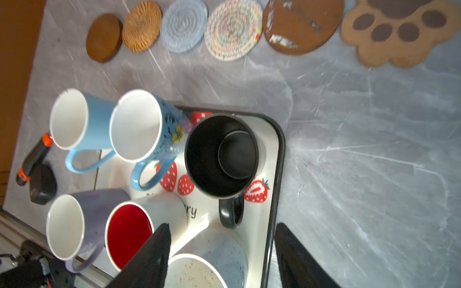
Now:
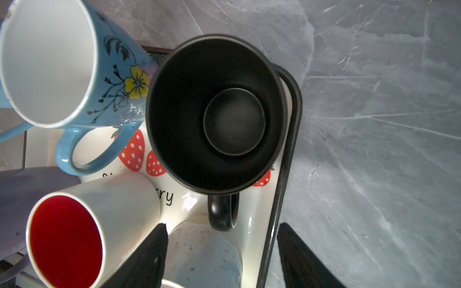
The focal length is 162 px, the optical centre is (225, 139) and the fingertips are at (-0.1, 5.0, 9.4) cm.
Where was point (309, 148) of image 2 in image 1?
[296, 172]
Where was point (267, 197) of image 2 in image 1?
[266, 211]
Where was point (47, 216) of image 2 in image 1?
[120, 217]
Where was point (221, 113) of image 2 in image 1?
[230, 149]
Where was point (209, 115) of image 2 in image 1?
[221, 151]
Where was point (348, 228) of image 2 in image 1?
[332, 237]
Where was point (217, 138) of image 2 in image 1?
[228, 166]
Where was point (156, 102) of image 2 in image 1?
[190, 147]
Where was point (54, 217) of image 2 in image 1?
[124, 218]
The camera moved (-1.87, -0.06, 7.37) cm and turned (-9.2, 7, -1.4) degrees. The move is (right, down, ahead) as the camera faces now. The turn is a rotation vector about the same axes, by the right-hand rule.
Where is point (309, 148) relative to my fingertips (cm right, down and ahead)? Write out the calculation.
In image 1: (296, 172)
Lens distortion: small
With the camera's turn undone = (296, 172) rotated by (9.2, -7, 1.4) degrees = (272, 146)
Parallax in x = 272 - 309 = -37 px
Pixels from centre = 272 - 225 = 47 px
Depth = (focal length * move right - pixels from centre * move ahead) / parallax = (162 * (-1.87) - 47 * 7.37) / (-37) = (-302.94 - 346.39) / (-37) = -649.33 / (-37) = 17.5 cm
Right of the camera = (x - centre x) * depth / focal length = (309 - 225) * 17.5 / 162 = 9.1 cm
Down from the camera = (y - centre y) * depth / focal length = (148 - 139) * 17.5 / 162 = 1.0 cm
Offset = (right, down, depth) - fingertips = (9.1, 1.0, 17.5) - (-0.1, 5.0, 9.4) = (9.2, -4.0, 8.1) cm
Between the fingers? no
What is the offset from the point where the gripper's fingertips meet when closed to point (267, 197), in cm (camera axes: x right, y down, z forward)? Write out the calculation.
In image 1: (266, 211)
Lens distortion: small
With the camera's turn undone = (266, 211) rotated by (9.2, -7, 1.4) degrees = (242, 181)
Parallax in x = 242 - 267 = -25 px
Pixels from centre = 242 - 225 = 17 px
Depth = (focal length * move right - pixels from centre * move ahead) / parallax = (162 * (-1.87) - 17 * 7.37) / (-25) = (-302.94 - 125.29) / (-25) = -428.23 / (-25) = 17.1 cm
Right of the camera ≈ 4.5 cm
Down from the camera ≈ 5.7 cm
Offset = (right, down, depth) - fingertips = (4.5, 5.7, 17.1) - (-0.1, 5.0, 9.4) = (4.6, 0.7, 7.7) cm
Between the fingers? no
